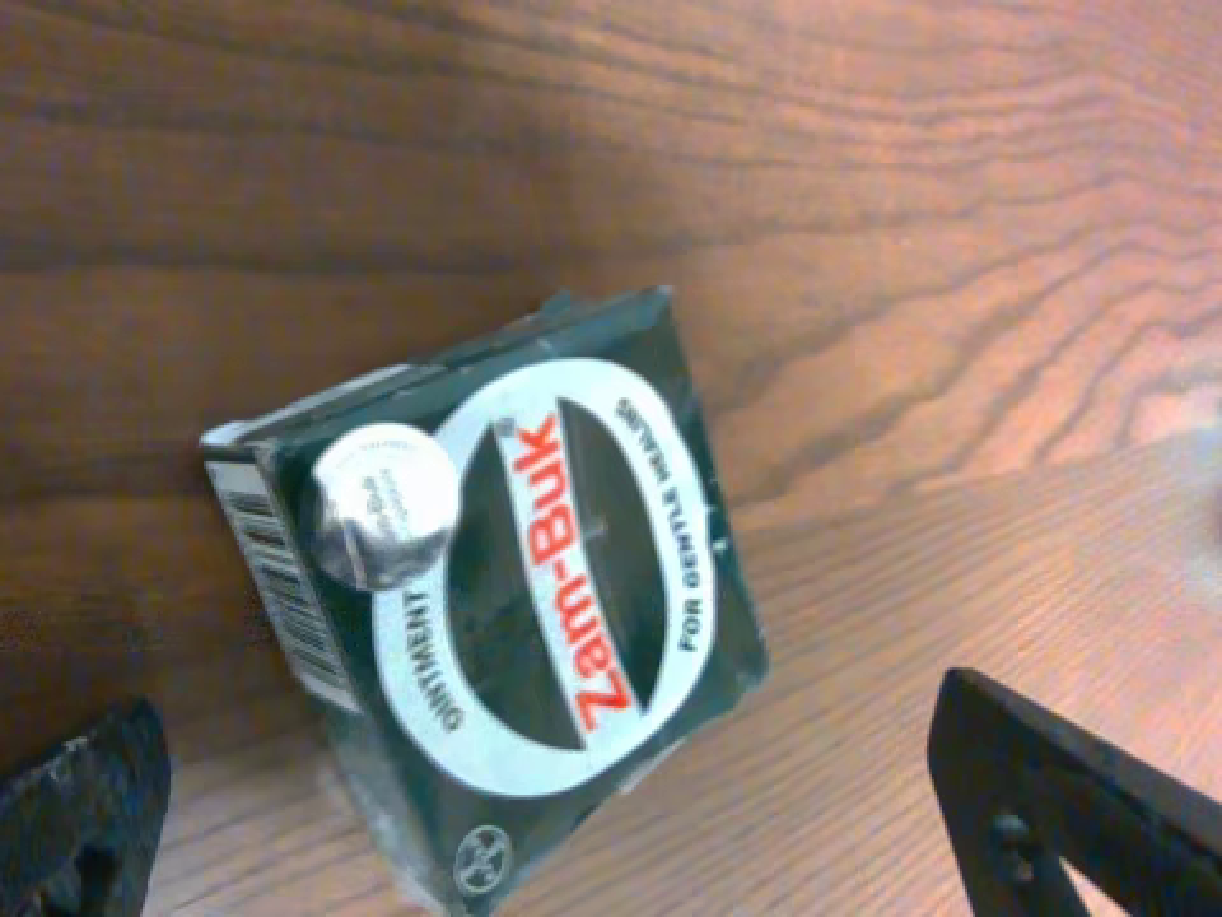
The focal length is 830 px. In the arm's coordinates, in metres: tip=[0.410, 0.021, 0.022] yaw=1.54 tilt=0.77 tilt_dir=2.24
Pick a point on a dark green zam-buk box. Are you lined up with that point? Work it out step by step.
Dark green zam-buk box: pixel (474, 510)
Going straight down, the gripper lands at: (489, 744)
Gap right in the image ~ -0.004 m
Gap up in the image ~ 0.028 m
Image right, in the arm's axes = (cos(yaw), sin(yaw)) = (cos(1.54), sin(1.54)) = (0.031, 1.000)
Image up, in the arm's axes = (-sin(yaw), cos(yaw)) = (-1.000, 0.031)
Move = gap right * image right + gap up * image up = -0.004 * (0.031, 1.000) + 0.028 * (-1.000, 0.031) = (-0.028, -0.003) m
Goal = tip + move = (0.410, 0.021) + (-0.028, -0.003) = (0.382, 0.018) m
Length of the move = sqrt((-0.028)**2 + (-0.003)**2) = 0.028 m
Lined up (within 0.02 m)? 0.028 >= 0.02, so no
